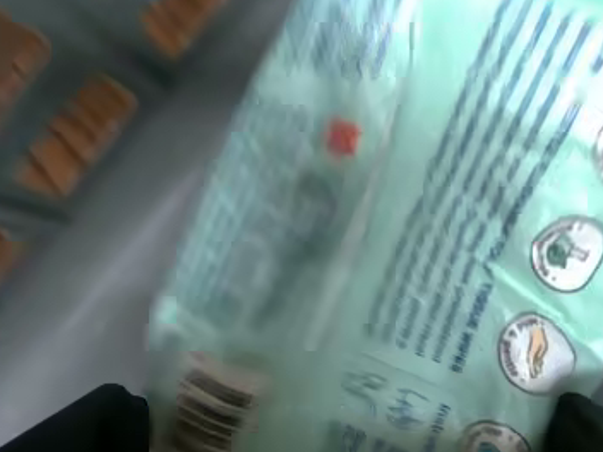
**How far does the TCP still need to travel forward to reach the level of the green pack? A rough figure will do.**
6 mm

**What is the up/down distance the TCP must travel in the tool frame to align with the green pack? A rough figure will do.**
23 mm up

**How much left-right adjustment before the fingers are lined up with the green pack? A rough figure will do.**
11 mm to the right

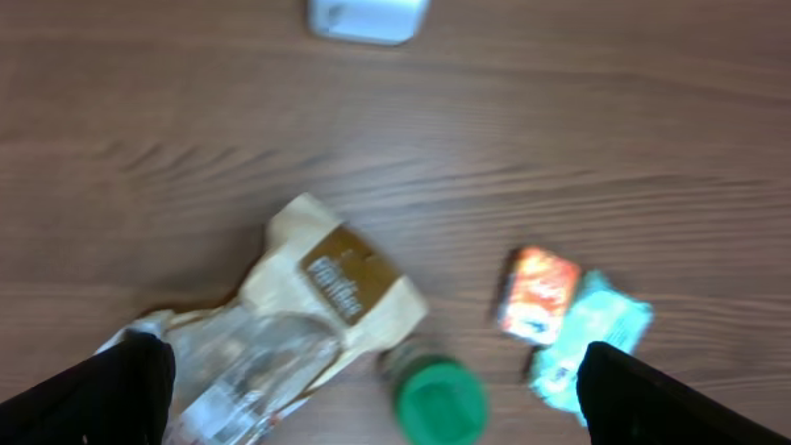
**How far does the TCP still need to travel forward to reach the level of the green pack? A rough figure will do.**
225 mm

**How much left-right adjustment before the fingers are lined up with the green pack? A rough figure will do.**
210 mm to the right

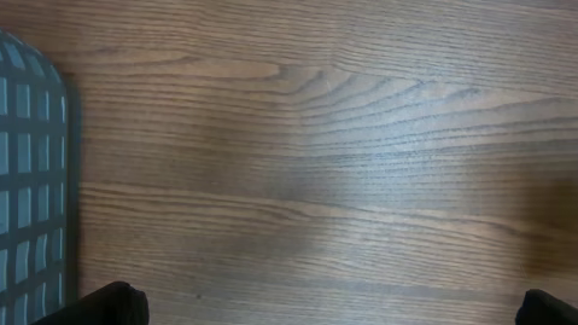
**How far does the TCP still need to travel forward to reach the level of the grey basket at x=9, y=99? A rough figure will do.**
161 mm

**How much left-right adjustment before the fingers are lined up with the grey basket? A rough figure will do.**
196 mm to the left

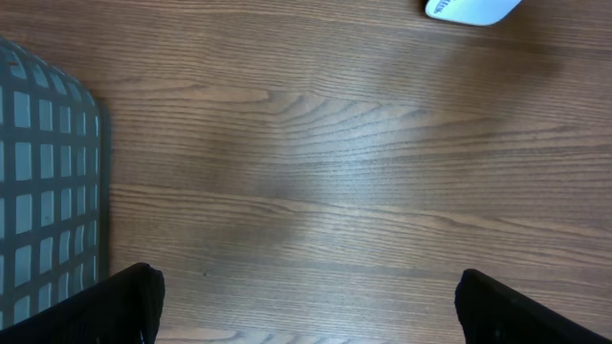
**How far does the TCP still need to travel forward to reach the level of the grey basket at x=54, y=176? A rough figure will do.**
142 mm

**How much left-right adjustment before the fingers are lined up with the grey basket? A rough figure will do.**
197 mm to the left

